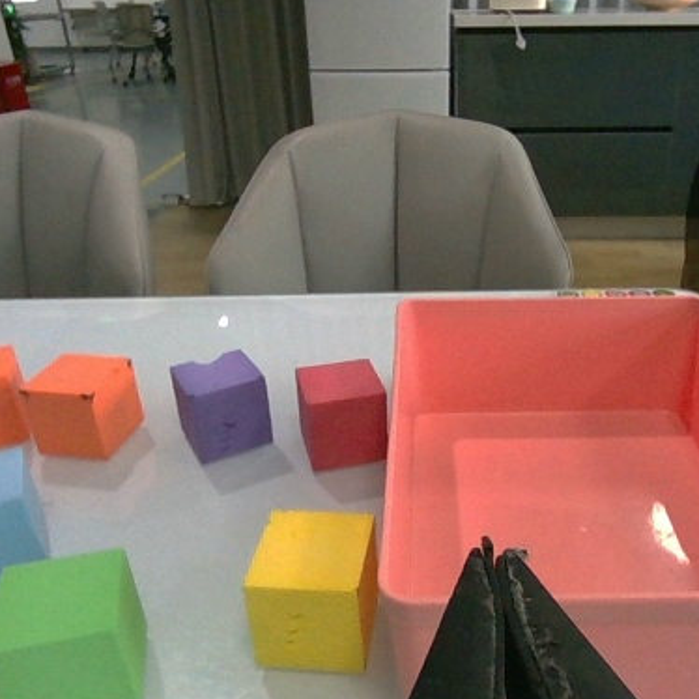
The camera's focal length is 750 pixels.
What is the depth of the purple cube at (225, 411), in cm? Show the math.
Real size ~ 7.3 cm
Edge pixels: (213, 362), (235, 452)
Size in pixels = sqrt((235 - 213)**2 + (452 - 362)**2) = 93 px
Depth = focal length * real size / size in pixels = 750 * 7.3 / 93 = 58.9 cm
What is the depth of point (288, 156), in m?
1.039
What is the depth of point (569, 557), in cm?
47.8
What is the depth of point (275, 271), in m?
1.013
